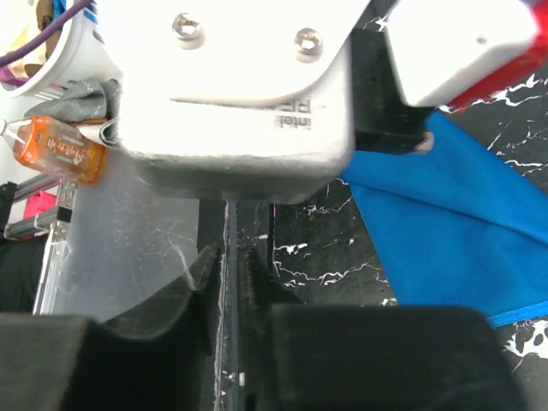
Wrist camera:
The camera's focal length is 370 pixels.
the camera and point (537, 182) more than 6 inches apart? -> yes
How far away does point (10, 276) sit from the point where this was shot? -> 31 inches
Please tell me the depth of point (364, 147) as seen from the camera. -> 3 inches
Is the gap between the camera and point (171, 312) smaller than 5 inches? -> yes
